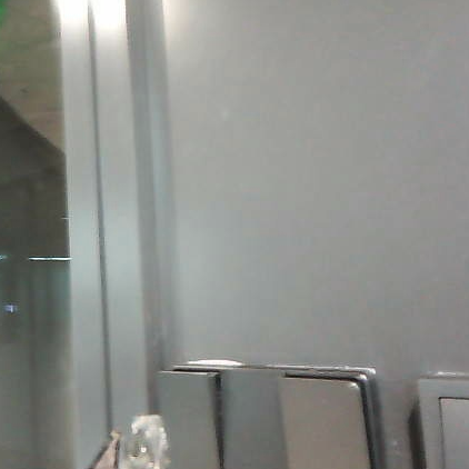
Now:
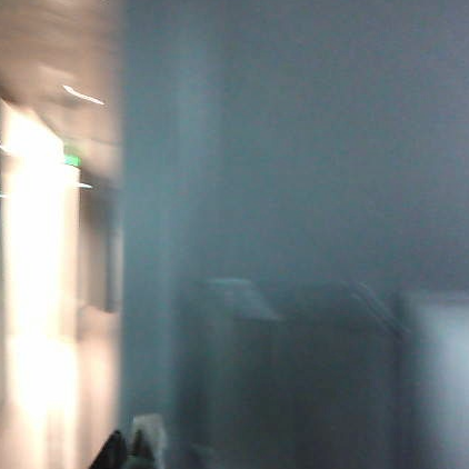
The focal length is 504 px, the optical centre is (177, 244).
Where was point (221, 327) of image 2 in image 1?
[188, 393]
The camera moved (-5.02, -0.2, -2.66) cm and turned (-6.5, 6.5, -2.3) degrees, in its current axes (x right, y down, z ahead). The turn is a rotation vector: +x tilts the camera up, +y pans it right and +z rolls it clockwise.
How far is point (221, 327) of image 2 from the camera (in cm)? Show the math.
Same point in image 1: (188, 393)
Lens distortion: small
Corrected for the turn = (188, 393) rotated by (6.5, -6.5, 2.3) degrees = (126, 332)
Parallax in x = 126 - 221 = -95 px
Pixels from centre = 126 - 177 = -51 px
Depth = (focal length × move right - pixels from centre × move ahead) / parallax = (504 × (-5.02) - (-51) × (-2.66)) / (-95) = (-2530.08 - 135.66) / (-95) = -2665.74 / (-95) = 28.1 cm
